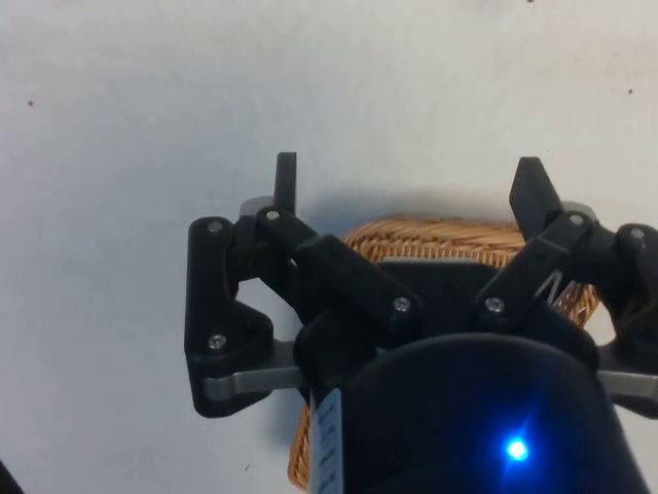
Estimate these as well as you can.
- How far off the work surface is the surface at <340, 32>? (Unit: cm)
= 0.0
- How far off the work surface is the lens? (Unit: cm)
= 39.0
